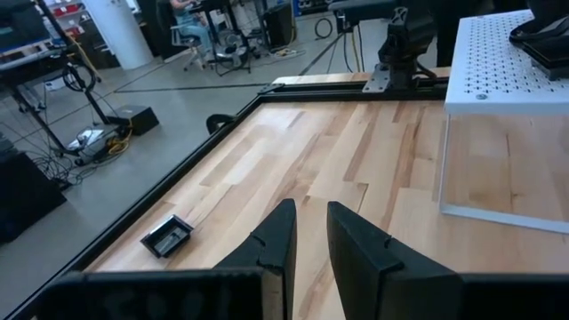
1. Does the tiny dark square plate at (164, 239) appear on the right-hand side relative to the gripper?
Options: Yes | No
No
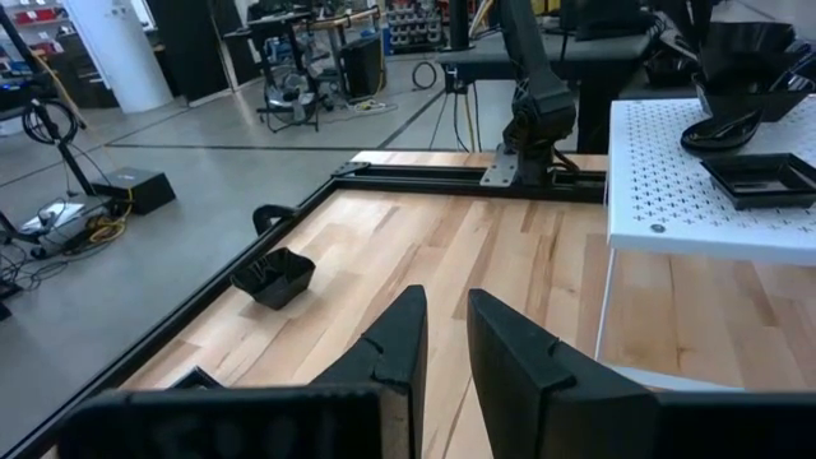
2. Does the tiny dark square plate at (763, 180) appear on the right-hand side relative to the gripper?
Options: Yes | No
Yes
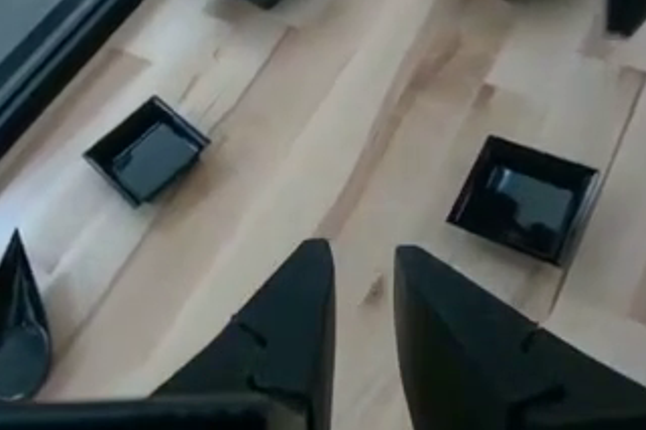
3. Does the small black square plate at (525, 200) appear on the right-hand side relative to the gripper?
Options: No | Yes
Yes
